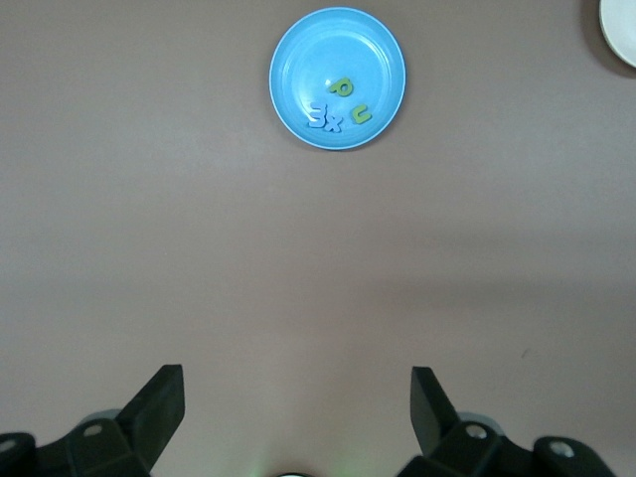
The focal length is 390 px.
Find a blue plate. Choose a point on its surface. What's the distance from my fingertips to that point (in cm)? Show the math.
Where the fingertips would meet: pixel (297, 388), depth ≈ 16.4 cm
Blue plate: pixel (336, 70), depth ≈ 57.6 cm
Forward = object depth - fingertip depth = 57.6 - 16.4 = 41.2 cm
Right of the fingertips ≈ 3.3 cm
Down from the fingertips ≈ -32.2 cm
Distance = sqrt(forward^2 + right^2 + down^2) = sqrt(41.2^2 + 3.3^2 + (-32.2)^2) = 52.4 cm
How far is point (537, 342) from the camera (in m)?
0.632
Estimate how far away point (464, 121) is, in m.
0.583
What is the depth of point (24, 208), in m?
0.641
